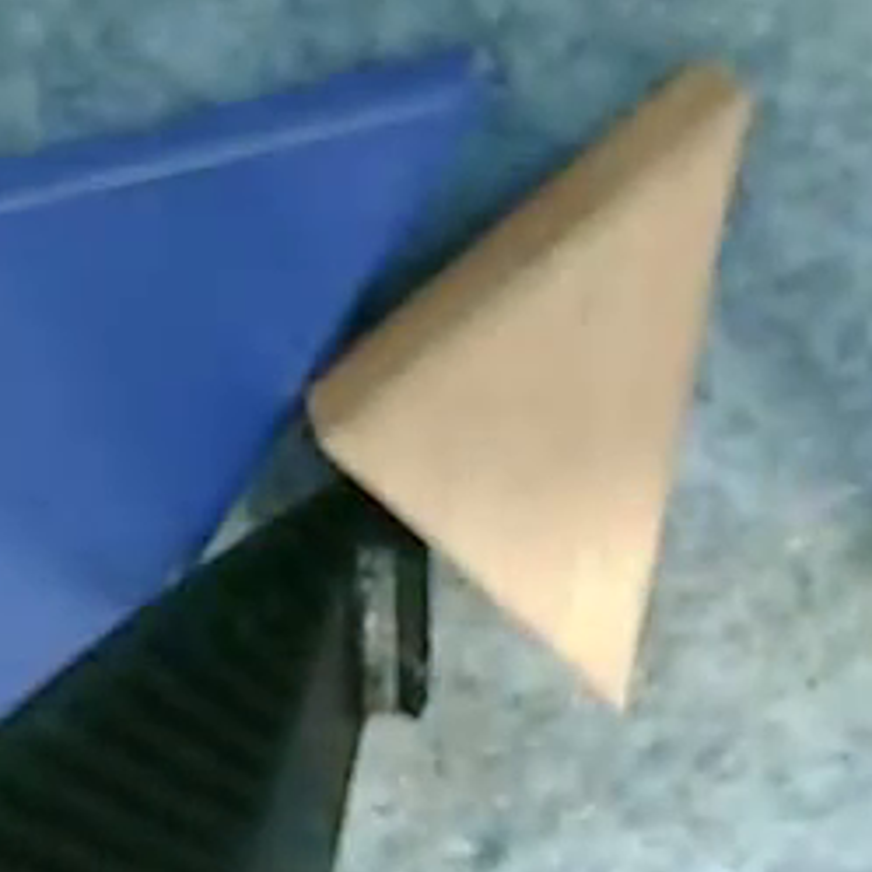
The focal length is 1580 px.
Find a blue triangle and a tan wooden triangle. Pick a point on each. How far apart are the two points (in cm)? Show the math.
Blue triangle: at (64, 344), depth: about 10.8 cm
Tan wooden triangle: at (509, 414), depth: about 10.5 cm
Offset across the image: about 3.1 cm
Depth offset = 10.8 - 10.5 = 0.3 cm
Distance = sqrt(offset across the image^2 + depth offset^2) = sqrt(3.1^2 + 0.3^2) = 3.1 cm
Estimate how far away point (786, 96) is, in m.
0.10
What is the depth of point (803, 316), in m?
0.11
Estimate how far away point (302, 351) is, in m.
0.11
